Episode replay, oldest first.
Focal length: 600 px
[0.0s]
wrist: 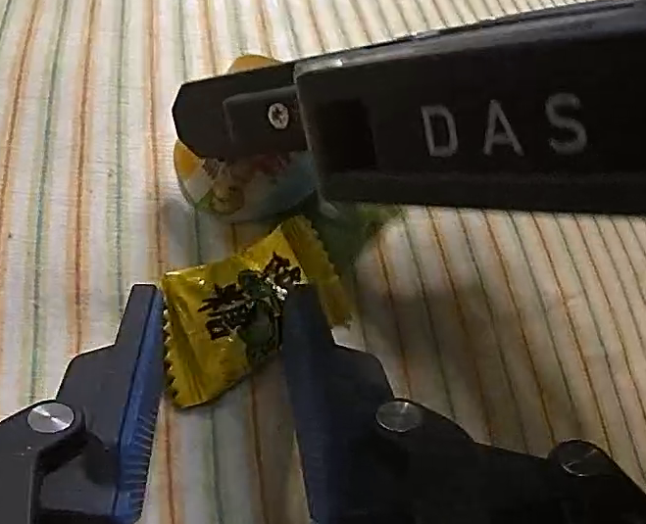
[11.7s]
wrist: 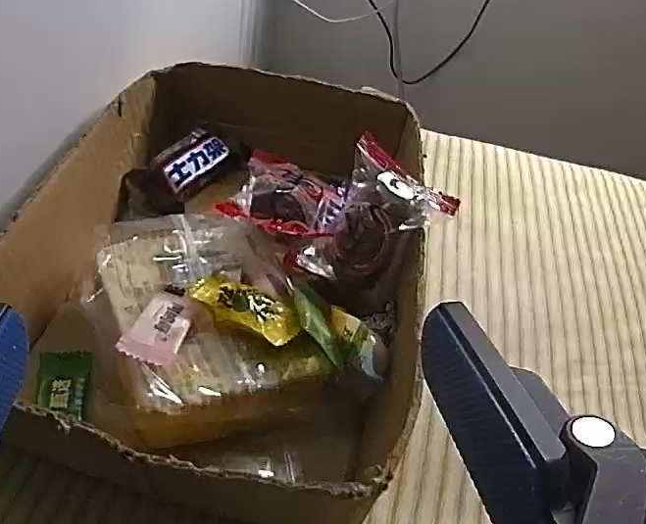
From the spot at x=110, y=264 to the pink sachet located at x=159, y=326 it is 4.8 centimeters.
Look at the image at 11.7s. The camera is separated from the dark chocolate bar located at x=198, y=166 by 34.6 centimeters.
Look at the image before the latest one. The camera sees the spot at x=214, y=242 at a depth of 14.3 centimeters.
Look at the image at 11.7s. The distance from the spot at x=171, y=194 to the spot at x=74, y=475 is 17.0 centimeters.
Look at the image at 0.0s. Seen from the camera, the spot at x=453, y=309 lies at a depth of 15.5 centimeters.
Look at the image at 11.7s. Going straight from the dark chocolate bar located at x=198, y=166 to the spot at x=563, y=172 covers 27.8 centimeters.
